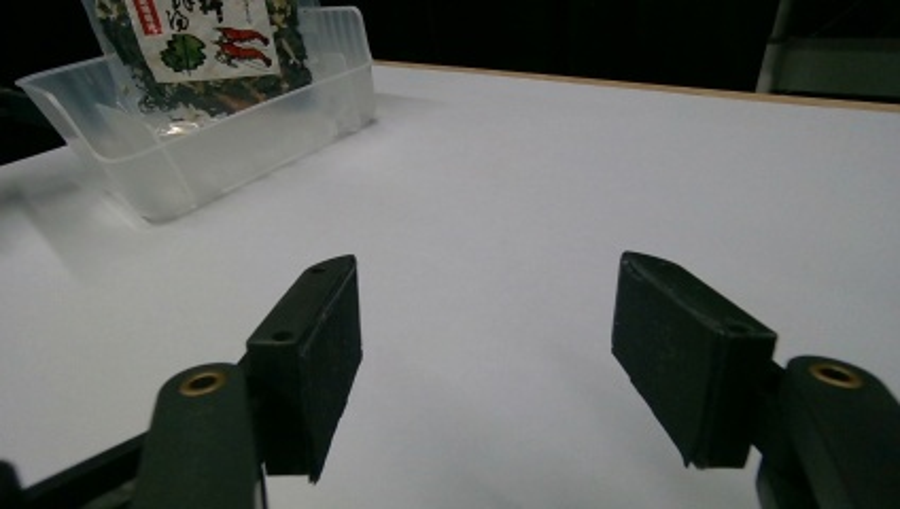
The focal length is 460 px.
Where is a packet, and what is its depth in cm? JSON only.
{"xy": [211, 54], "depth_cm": 35.8}
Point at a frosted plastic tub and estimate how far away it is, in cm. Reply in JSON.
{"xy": [166, 174], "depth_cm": 30.2}
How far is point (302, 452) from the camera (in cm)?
7.1
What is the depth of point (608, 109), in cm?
37.0
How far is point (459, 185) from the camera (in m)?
0.300
